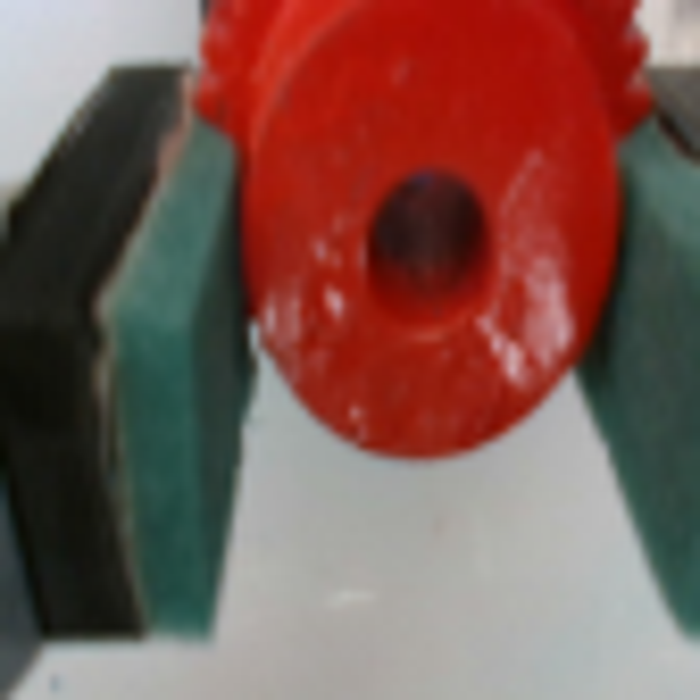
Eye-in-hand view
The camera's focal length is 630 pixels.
Does the point at 545,462 fall at a range of less than 90cm from the camera? Reply YES or NO.
Answer:
YES
Does the point at 170,12 fall at a range of less than 20cm from the camera? Reply YES or NO.
Answer:
NO
Does the point at 512,662 fall at a range of less than 60cm from the camera? Reply YES or NO.
Answer:
YES
Does the point at 354,662 fall at a range of less than 90cm from the camera? Reply YES or NO.
Answer:
YES
Does the point at 129,679 fall at a range of less than 60cm from the camera? Reply YES or NO.
Answer:
YES
